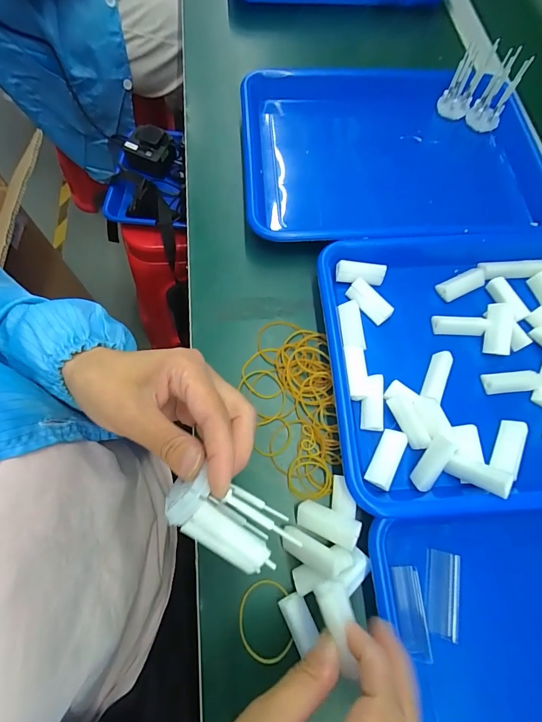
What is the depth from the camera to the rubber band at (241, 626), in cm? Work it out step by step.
Opposite edges: (260, 579), (269, 666)
Real size parallel to the image plane ≈ 6.2 cm
Size in pixels = √((269 - 260)² + (666 - 579)²) = 87 px
Focal length ≈ 360 px
Depth = focal length × real size / size in pixels = 360 × 6.2 / 87 = 25.7 cm
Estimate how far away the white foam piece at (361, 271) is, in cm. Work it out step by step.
Opposite edges: (335, 270), (384, 277)
Real size parallel to the image plane ≈ 4.8 cm
Size in pixels = √((384 - 335)² + (277 - 270)²) = 49 px
Depth = focal length × real size / size in pixels = 360 × 4.8 / 49 = 35.3 cm
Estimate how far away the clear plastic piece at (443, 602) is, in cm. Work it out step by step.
Opposite edges: (444, 551), (441, 637)
Real size parallel to the image plane ≈ 6.3 cm
Size in pixels = √((444 - 441)² + (637 - 551)²) = 86 px
Depth = focal length × real size / size in pixels = 360 × 6.3 / 86 = 26.4 cm
